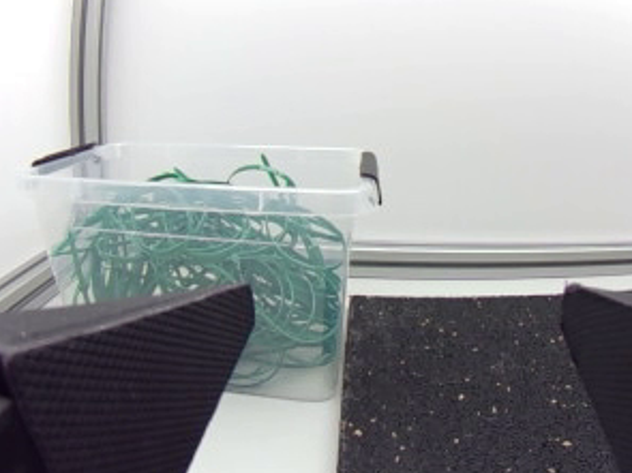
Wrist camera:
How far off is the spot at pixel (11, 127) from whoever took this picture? About 47.4 cm
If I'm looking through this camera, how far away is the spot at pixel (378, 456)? About 29.7 cm
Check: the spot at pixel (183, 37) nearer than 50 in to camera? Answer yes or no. Yes
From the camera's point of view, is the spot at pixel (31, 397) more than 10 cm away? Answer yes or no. No
